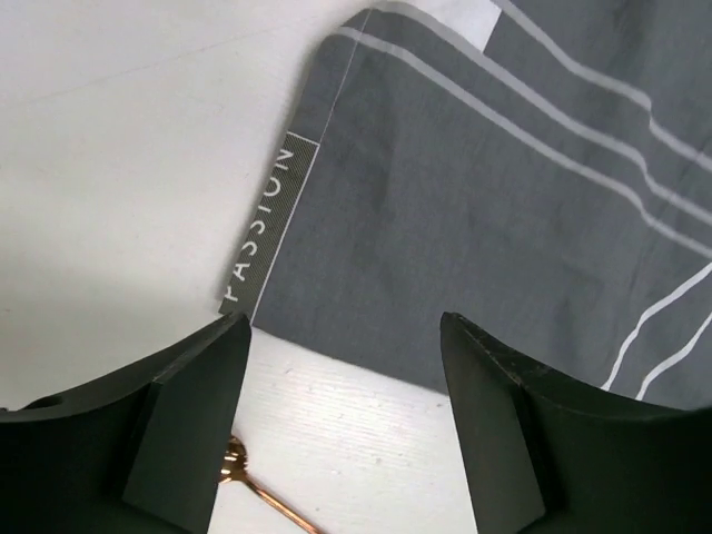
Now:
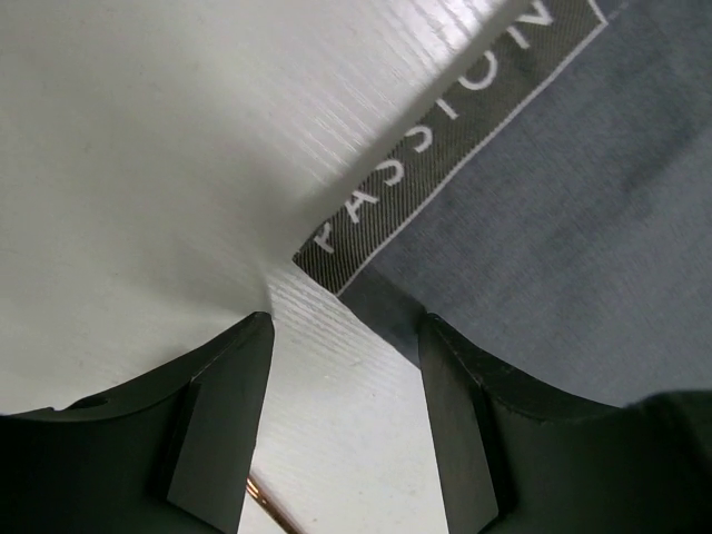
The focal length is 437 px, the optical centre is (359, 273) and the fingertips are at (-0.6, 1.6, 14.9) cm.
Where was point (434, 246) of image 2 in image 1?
[291, 277]
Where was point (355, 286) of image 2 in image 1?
[258, 314]
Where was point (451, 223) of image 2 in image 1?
[294, 262]
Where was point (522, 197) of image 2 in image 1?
[326, 234]
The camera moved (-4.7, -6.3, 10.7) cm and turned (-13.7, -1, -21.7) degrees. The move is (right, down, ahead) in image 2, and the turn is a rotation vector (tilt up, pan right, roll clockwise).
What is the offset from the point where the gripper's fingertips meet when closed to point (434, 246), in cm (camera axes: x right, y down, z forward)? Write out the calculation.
Match in image 1: (291, 277)
Lens distortion: small
Without the rotation = (291, 277) rotated by (13.7, 1, 21.7) degrees = (320, 148)
Parallax in x = 320 - 434 = -114 px
Pixels from centre = 320 - 359 = -39 px
Depth = (focal length × move right - pixels from centre × move ahead) / parallax = (437 × (-4.7) - (-39) × 10.7) / (-114) = (-2053.9 - (-417.3)) / (-114) = -1636.6 / (-114) = 14.4 cm
Right of the camera = (x - centre x) × depth / focal length = (434 - 359) × 14.4 / 437 = 2.5 cm
Down from the camera = (y - centre y) × depth / focal length = (246 - 273) × 14.4 / 437 = -0.9 cm
Offset = (right, down, depth) - fingertips = (2.5, -0.9, 14.4) - (-0.6, 1.6, 14.9) = (3.1, -2.5, -0.5) cm
Would closing now pinch that exact spot? no
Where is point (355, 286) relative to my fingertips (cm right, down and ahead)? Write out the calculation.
Match in image 1: (258, 314)
Lens distortion: small
Without the rotation = (258, 314) rotated by (13.7, 1, 21.7) degrees = (276, 172)
Parallax in y = 172 - 286 = -114 px
Pixels from centre = 172 - 273 = -101 px
Depth = (focal length × move down - pixels from centre × move ahead) / parallax = (437 × (-6.3) - (-101) × 10.7) / (-114) = (-2753.1 - (-1080.7)) / (-114) = -1672.4 / (-114) = 14.7 cm
Right of the camera = (x - centre x) × depth / focal length = (355 - 359) × 14.7 / 437 = -0.1 cm
Down from the camera = (y - centre y) × depth / focal length = (286 - 273) × 14.7 / 437 = 0.4 cm
Offset = (right, down, depth) - fingertips = (-0.1, 0.4, 14.7) - (-0.6, 1.6, 14.9) = (0.5, -1.2, -0.2) cm
Would closing now pinch that exact spot? maybe
